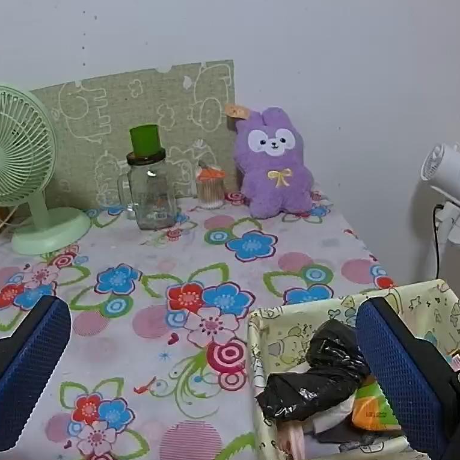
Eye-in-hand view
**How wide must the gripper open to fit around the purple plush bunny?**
11.9 cm wide.

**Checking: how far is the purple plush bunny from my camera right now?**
66.4 cm, roughly.

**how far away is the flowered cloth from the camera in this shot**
Depth: 27.1 cm.

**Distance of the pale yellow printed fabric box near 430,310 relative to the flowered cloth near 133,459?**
I'd say 31.7 cm.

